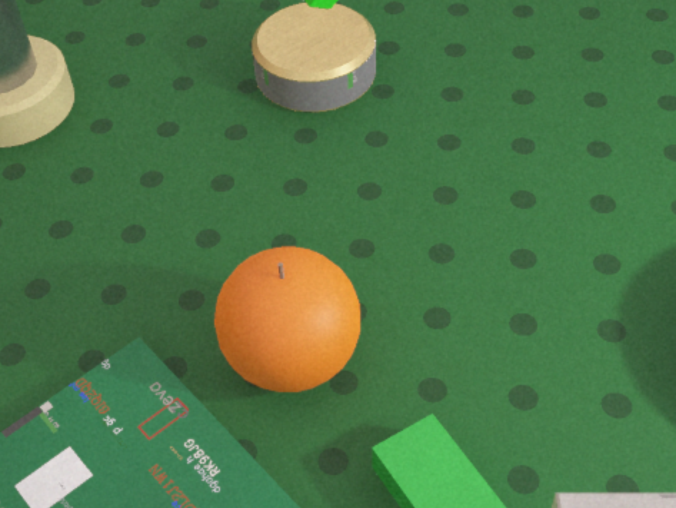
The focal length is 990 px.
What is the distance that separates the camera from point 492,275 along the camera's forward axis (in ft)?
1.913

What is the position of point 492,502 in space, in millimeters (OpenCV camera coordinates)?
(72, 116, 470)

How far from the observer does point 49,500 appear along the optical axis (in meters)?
0.489

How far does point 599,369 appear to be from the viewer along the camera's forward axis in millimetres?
539

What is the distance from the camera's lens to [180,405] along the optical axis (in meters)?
0.521

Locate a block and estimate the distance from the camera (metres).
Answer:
(450, 507), 0.469 metres

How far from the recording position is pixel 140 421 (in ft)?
1.693

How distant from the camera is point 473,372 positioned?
54.1 cm

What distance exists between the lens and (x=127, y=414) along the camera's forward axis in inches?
20.44

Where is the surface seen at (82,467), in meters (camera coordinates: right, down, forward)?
(-0.130, 0.108, 0.500)

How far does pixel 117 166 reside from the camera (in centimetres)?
65.5

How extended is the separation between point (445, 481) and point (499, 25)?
38.1cm

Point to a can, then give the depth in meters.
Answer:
[315,57], 0.663 meters
